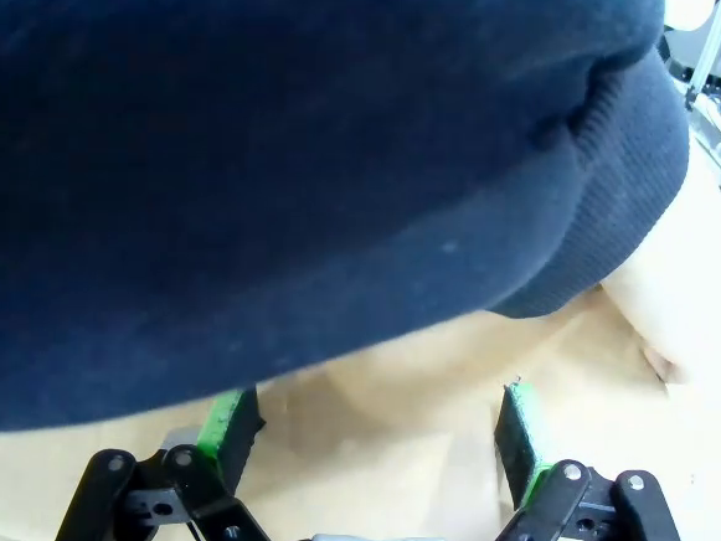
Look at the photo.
point [560, 503] distance from viewpoint: 8.5 cm
point [560, 503] ↔ point [89, 534] distance: 10.3 cm
point [161, 485] camera range: 9.0 cm
3D dist point [161, 485] to point [596, 527]: 10.4 cm
point [89, 534] camera distance: 7.2 cm
point [596, 527] distance from lens: 8.6 cm
point [238, 518] depth: 8.1 cm
